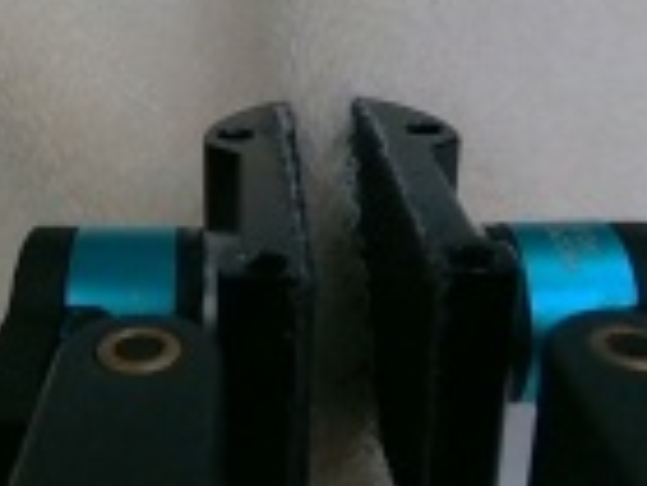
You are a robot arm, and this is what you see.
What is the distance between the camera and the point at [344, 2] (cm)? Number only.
16.2
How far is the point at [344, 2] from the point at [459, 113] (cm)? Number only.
2.6
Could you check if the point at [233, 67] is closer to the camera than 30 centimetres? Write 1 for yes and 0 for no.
1
